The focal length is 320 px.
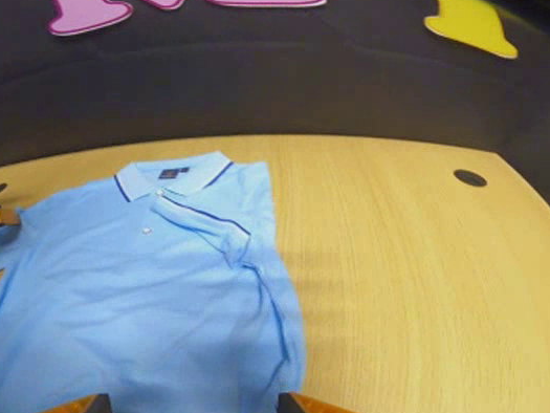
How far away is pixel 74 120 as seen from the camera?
527mm

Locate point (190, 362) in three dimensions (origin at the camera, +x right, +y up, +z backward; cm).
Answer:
(-6.4, -14.0, -21.8)

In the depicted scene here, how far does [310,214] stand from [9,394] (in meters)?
0.398

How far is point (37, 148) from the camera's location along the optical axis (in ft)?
1.855

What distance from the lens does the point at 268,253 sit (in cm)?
32.5

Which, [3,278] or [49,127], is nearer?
[3,278]

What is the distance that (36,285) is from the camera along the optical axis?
271 millimetres

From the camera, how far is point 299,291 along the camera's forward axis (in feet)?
0.942

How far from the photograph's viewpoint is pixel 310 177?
0.461m

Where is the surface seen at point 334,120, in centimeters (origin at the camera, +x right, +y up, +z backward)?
(12.0, 18.8, -55.7)

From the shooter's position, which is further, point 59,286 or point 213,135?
point 213,135

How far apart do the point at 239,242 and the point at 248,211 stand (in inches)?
2.71

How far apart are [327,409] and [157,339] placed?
179 mm

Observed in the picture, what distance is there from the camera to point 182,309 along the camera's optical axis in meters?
0.262

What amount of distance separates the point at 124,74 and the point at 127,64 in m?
0.027

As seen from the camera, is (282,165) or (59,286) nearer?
(59,286)

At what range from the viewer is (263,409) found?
18.8cm

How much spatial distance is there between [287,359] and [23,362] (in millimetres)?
249

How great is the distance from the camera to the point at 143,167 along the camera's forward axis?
492 millimetres

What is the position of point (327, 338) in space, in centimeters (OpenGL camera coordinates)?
(5.0, -12.1, -24.5)

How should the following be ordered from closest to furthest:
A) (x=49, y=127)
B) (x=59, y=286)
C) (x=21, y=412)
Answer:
(x=21, y=412) → (x=59, y=286) → (x=49, y=127)

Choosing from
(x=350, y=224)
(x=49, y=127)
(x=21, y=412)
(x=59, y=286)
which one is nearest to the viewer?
(x=21, y=412)

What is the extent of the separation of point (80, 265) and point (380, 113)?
0.557 metres
